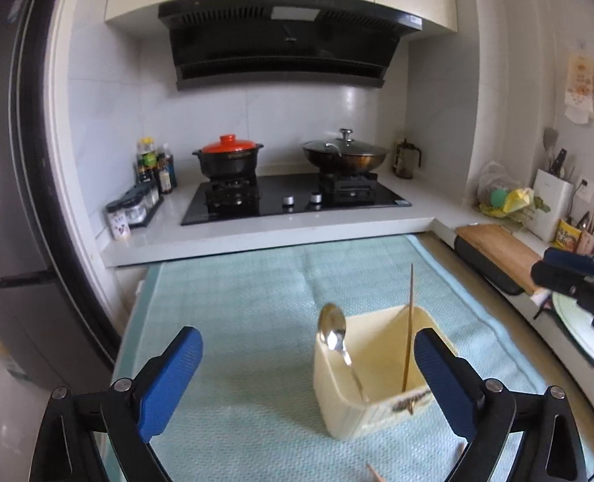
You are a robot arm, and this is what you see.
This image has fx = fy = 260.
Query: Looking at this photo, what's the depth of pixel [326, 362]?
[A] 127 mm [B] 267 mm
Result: [B]
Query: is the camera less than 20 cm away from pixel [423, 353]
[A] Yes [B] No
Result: [A]
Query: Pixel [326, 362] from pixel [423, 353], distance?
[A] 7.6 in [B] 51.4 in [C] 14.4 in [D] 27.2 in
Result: [A]
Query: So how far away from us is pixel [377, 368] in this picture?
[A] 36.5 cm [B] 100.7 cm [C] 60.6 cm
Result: [A]
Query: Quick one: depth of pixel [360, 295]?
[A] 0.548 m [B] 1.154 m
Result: [A]
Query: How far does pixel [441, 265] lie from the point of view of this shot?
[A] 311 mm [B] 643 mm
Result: [B]
